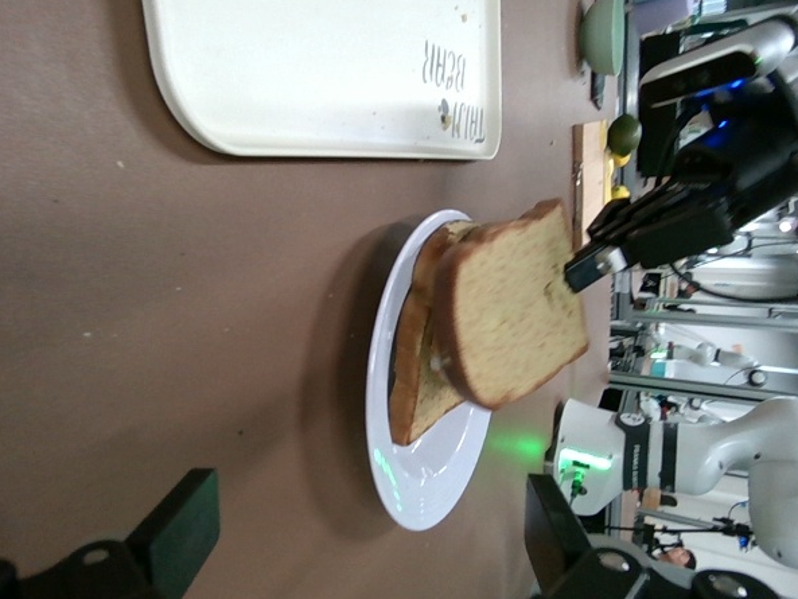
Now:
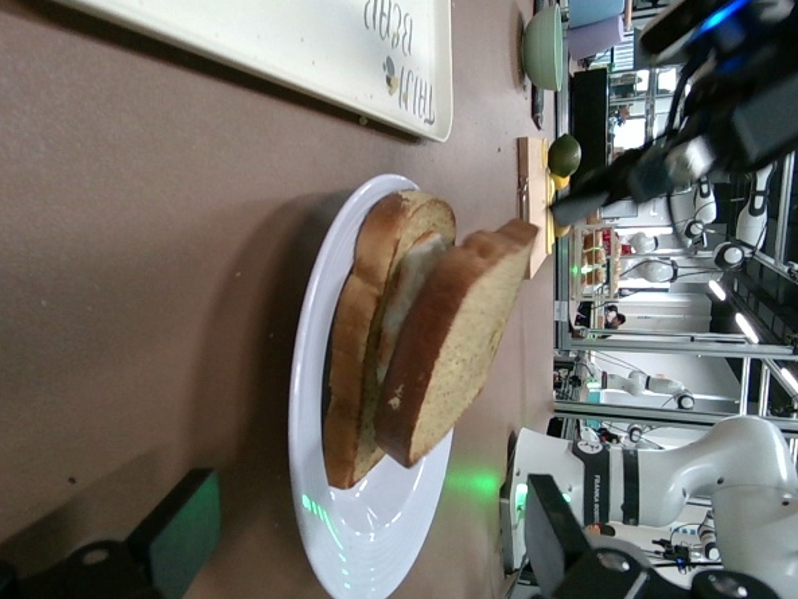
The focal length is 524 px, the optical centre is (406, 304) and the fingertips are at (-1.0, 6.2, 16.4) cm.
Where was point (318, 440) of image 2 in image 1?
[385, 410]
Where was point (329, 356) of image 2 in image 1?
[394, 350]
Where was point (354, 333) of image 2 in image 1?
[413, 335]
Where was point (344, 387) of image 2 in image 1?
[405, 373]
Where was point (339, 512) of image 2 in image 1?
[399, 462]
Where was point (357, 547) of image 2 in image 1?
[411, 488]
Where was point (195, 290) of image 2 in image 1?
[304, 309]
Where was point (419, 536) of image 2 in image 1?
[461, 483]
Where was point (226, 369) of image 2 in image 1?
[324, 361]
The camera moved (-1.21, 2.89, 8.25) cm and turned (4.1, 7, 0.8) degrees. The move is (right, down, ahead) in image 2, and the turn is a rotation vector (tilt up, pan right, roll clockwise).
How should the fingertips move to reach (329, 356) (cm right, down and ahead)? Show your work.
In image 1: (394, 350)
Lens distortion: small
With the camera's turn undone = (394, 350) rotated by (-4.1, -7, -0.8) degrees = (330, 389)
Shift in y = 389 - 356 = 33 px
Pixels from centre = 389 - 304 = 85 px
Depth = (focal length · move down - pixels from centre · move ahead) / shift = (524 · 2.89 - 85 · 8.25) / 33 = (1514.36 - 701.25) / 33 = 813.11 / 33 = 24.6 cm
Right of the camera = (x - centre x) · depth / focal length = (329 - 406) · 24.6 / 524 = -3.6 cm
Down from the camera = (y - centre y) · depth / focal length = (356 - 304) · 24.6 / 524 = 2.4 cm
From the fingertips = (right, down, depth) - fingertips = (-3.6, 2.4, 24.6) - (-1.0, 6.2, 16.4) = (-2.6, -3.8, 8.2) cm
Is that point where the fingertips would close? no
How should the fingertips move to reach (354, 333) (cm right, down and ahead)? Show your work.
In image 1: (413, 335)
Lens distortion: small
With the camera's turn undone = (413, 335) rotated by (-4.1, -7, -0.8) degrees = (349, 374)
Shift in y = 374 - 333 = 41 px
Pixels from centre = 374 - 304 = 70 px
Depth = (focal length · move down - pixels from centre · move ahead) / shift = (524 · 2.89 - 70 · 8.25) / 41 = (1514.36 - 577.5) / 41 = 936.86 / 41 = 22.9 cm
Right of the camera = (x - centre x) · depth / focal length = (354 - 406) · 22.9 / 524 = -2.3 cm
Down from the camera = (y - centre y) · depth / focal length = (333 - 304) · 22.9 / 524 = 1.3 cm
From the fingertips = (right, down, depth) - fingertips = (-2.3, 1.3, 22.9) - (-1.0, 6.2, 16.4) = (-1.3, -4.9, 6.5) cm
Is that point where the fingertips would close? no
